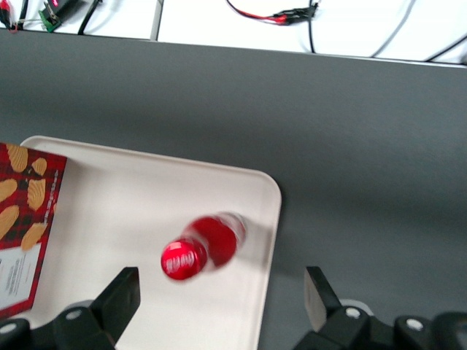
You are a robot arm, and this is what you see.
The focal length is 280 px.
Is more or less of the tray at 127,202 found on the photo's right half than on its left half? -> less
Of the two sideways gaps around the tray at 127,202, is the gap to the left border the smaller one? -> yes
